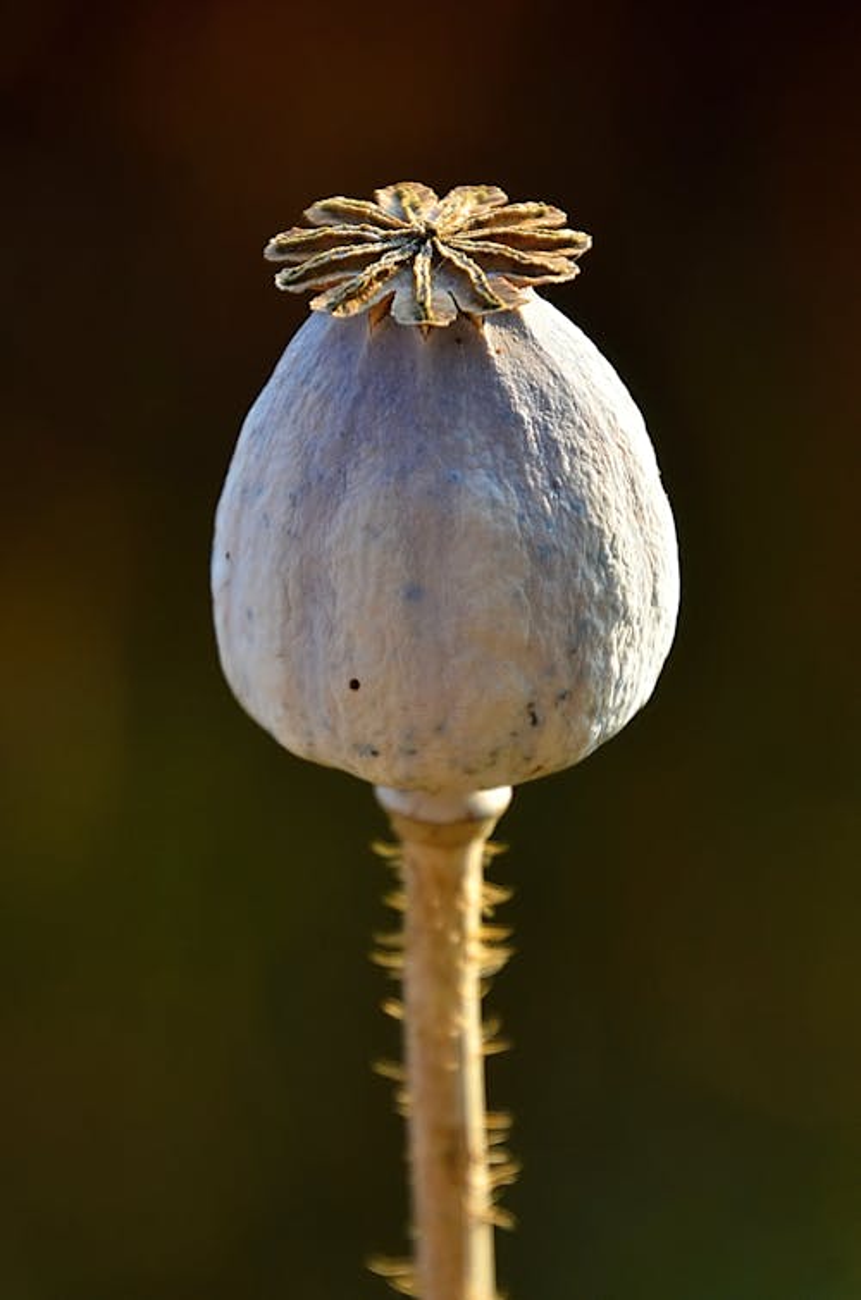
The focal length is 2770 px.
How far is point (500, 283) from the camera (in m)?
0.19
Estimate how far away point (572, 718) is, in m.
0.19
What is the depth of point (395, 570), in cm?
18.6
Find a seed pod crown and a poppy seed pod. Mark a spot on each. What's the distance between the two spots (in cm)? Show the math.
Seed pod crown: at (424, 253), depth: about 18.7 cm
Poppy seed pod: at (441, 510), depth: about 18.5 cm
Difference in the image plane: about 1.7 cm
Depth difference = 18.7 - 18.5 = 0.2 cm
Straight-line distance = sqrt(difference in the image plane^2 + depth difference^2) = sqrt(1.7^2 + 0.2^2) = 1.7 cm
